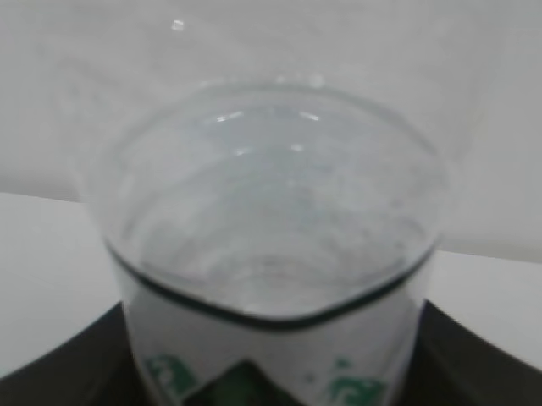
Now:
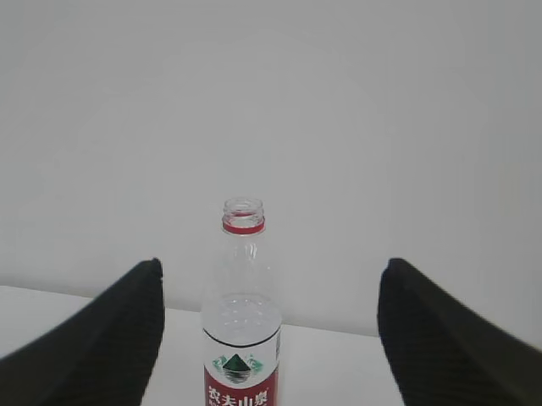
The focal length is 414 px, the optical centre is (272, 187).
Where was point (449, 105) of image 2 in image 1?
out of view
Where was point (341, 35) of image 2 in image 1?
out of view
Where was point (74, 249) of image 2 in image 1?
out of view
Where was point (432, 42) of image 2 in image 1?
out of view
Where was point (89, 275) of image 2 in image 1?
out of view
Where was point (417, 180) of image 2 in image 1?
out of view
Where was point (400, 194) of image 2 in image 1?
out of view
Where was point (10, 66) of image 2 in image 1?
out of view
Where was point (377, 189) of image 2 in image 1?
out of view
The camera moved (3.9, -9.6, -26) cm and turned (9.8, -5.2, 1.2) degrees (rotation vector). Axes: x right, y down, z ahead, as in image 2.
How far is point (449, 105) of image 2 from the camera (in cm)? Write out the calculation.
Match in image 1: out of view, so can't triangulate
Estimated depth ≈ 41.0 cm
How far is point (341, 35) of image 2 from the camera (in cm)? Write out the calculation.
Match in image 1: out of view, so can't triangulate
Estimated depth ≈ 40.4 cm
